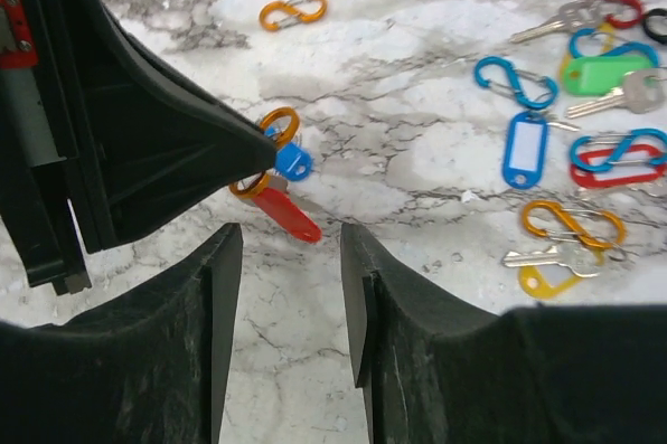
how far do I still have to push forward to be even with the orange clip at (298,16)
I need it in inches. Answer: 8.5 inches
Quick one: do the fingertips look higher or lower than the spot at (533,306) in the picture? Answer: higher
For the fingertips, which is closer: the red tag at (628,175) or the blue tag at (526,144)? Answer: the blue tag
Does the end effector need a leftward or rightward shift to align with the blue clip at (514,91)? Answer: right
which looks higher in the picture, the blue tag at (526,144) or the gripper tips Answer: the blue tag at (526,144)
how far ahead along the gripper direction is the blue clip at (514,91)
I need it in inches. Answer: 5.2 inches
